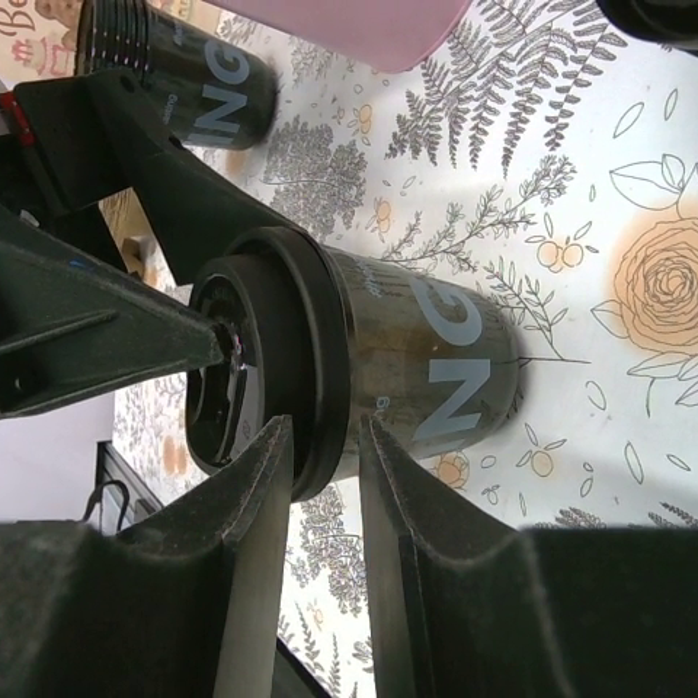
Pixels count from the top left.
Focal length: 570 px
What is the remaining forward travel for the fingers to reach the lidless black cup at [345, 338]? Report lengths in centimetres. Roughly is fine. ~2 centimetres
